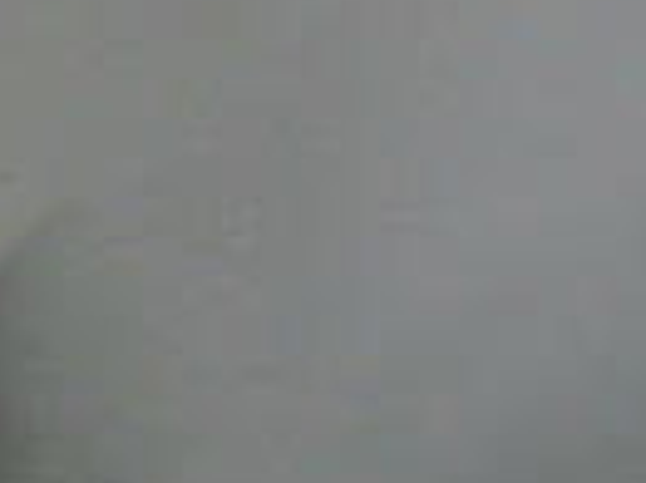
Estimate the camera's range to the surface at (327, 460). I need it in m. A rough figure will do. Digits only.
0.10
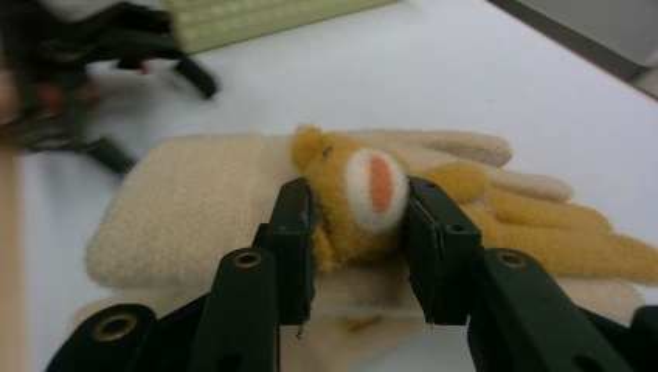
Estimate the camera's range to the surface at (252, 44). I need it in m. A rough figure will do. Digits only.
0.35
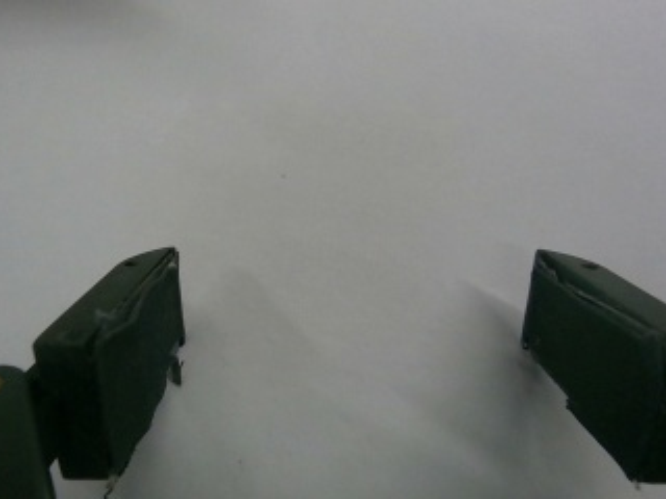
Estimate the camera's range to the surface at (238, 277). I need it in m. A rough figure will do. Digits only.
0.11
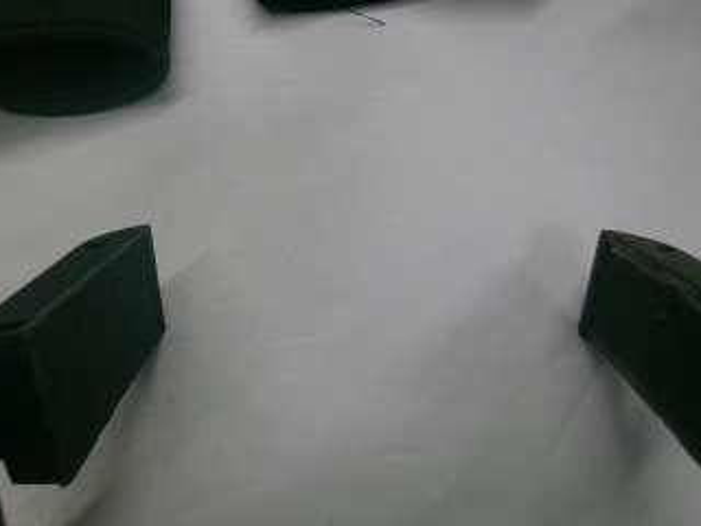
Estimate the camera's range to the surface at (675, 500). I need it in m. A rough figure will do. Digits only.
0.09
